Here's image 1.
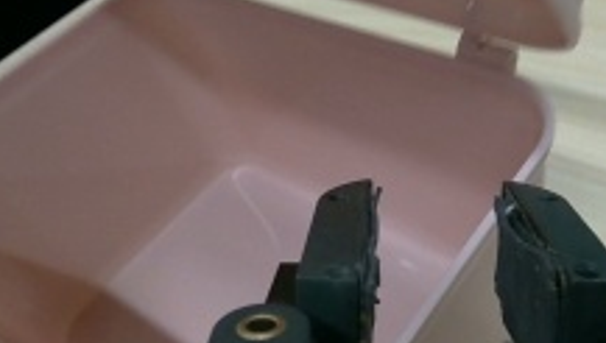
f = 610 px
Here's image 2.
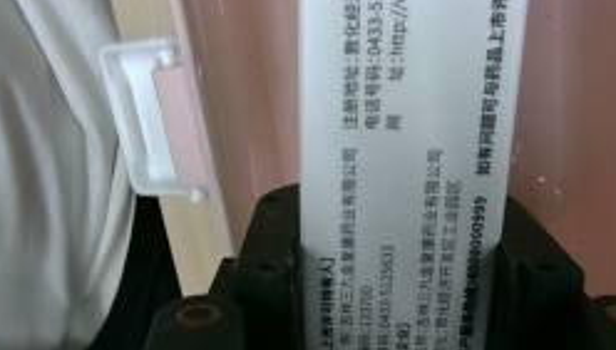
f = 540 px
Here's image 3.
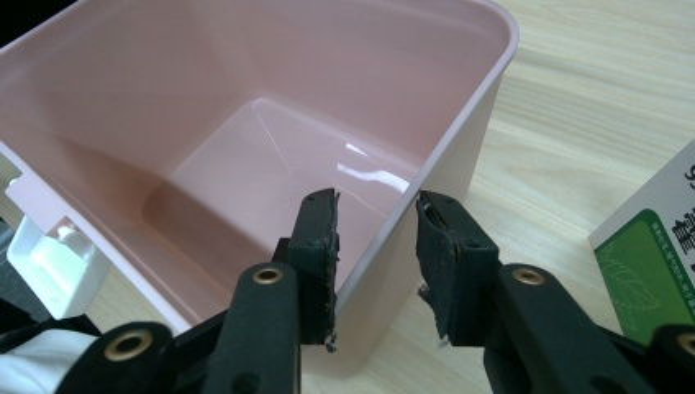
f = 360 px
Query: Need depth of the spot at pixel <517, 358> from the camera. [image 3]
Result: Depth: 6.5 centimetres.
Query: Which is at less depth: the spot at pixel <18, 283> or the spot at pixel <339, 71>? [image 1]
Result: The spot at pixel <339, 71>, I think.
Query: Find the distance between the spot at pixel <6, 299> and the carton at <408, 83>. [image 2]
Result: The distance is about 29.6 centimetres.
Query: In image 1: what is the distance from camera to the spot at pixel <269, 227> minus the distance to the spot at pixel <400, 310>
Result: It's 5.8 centimetres farther away.
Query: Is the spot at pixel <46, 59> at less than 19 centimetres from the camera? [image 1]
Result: No
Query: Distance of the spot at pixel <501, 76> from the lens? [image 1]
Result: Maybe 19.2 centimetres.
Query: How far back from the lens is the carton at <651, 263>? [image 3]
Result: 16.1 centimetres.
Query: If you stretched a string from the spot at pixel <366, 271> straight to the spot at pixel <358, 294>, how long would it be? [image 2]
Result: Close to 0.4 centimetres.
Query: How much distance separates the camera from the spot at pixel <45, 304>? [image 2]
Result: Around 31.8 centimetres.
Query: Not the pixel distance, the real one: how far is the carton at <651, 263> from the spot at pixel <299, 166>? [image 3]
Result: That's roughly 21.4 centimetres.
